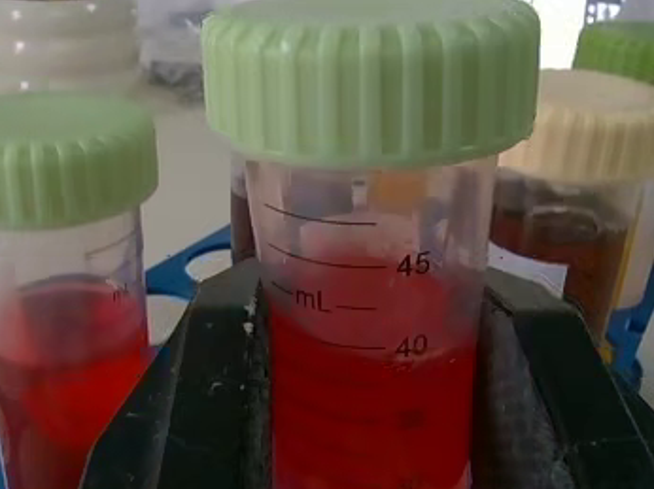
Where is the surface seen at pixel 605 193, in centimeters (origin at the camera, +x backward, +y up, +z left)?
(-13.7, 0.9, -5.0)

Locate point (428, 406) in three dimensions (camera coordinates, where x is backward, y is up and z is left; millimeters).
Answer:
(-83, -18, -11)

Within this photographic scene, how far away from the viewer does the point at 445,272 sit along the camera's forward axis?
0.256ft

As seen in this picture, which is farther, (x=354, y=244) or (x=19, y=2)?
(x=19, y=2)

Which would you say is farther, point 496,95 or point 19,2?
point 19,2

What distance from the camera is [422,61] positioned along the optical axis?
2.59 inches

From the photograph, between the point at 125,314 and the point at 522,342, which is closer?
the point at 522,342

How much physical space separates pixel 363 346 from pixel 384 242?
0.038 ft

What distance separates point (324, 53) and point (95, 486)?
0.138 feet

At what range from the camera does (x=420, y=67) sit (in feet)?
0.22

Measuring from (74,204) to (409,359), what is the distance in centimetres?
5.6

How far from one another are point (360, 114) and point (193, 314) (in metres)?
0.03

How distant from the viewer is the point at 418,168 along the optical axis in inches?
2.76

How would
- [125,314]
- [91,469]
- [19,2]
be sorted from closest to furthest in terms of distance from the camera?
[91,469] < [125,314] < [19,2]

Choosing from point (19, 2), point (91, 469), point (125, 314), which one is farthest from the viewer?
point (19, 2)

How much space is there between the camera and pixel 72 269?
114 millimetres

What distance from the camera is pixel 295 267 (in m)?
0.08

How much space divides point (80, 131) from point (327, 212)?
5.2 cm

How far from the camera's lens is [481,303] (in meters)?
0.09

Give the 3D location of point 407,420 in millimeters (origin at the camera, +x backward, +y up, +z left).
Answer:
(-83, -19, -9)

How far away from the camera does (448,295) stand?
79mm

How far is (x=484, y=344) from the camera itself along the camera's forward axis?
0.09 meters

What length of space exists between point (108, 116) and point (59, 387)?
0.05 metres
